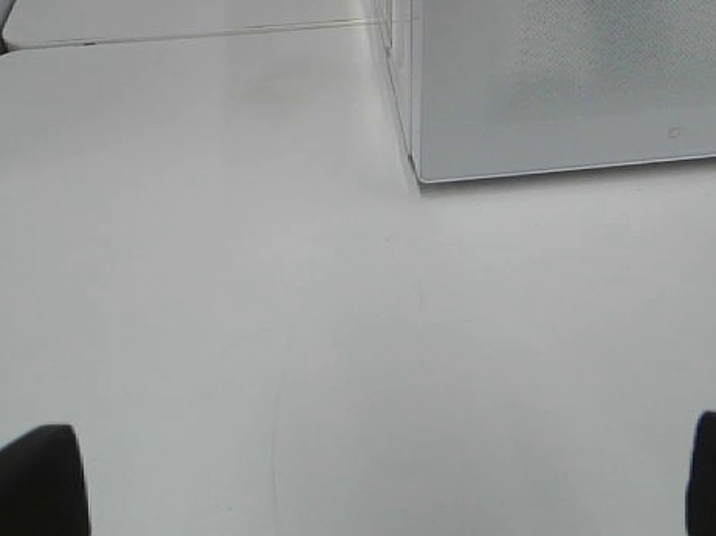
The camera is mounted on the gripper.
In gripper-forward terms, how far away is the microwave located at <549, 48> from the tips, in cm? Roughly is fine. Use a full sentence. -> The gripper's remaining advance to be level with the microwave located at <549, 48> is 37 centimeters.
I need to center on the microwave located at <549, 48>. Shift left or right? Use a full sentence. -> With respect to the fingers, the microwave located at <549, 48> is located on the right.
